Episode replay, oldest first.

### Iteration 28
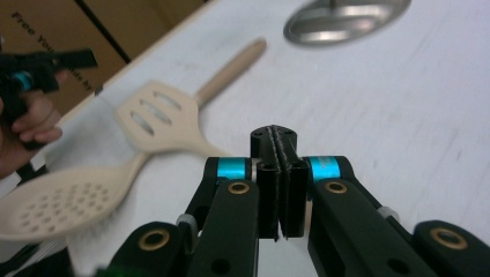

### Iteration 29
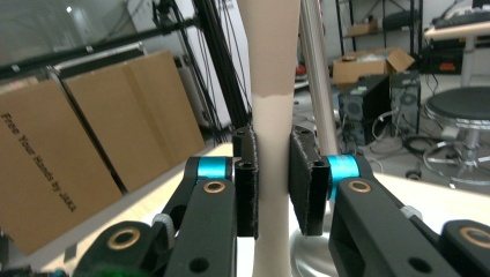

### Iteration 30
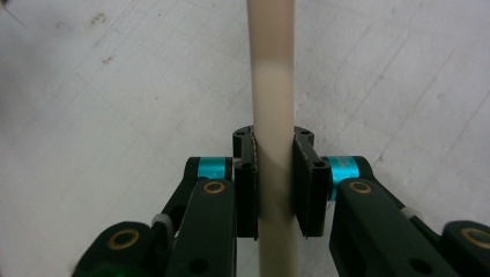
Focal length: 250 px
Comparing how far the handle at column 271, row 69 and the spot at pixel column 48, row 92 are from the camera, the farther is the spot at pixel column 48, row 92.
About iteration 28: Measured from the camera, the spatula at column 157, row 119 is 0.264 m away.
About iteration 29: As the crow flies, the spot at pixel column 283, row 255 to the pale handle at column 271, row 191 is 0.031 m.
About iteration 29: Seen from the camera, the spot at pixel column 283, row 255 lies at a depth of 0.104 m.
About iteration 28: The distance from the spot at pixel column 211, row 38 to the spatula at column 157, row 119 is 0.232 m.
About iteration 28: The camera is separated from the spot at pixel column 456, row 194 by 0.134 m.
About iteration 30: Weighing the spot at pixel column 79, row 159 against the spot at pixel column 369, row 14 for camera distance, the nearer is the spot at pixel column 369, row 14.
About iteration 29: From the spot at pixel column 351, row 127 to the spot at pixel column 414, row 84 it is 0.431 m.
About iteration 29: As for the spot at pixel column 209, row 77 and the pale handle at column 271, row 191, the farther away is the spot at pixel column 209, row 77.
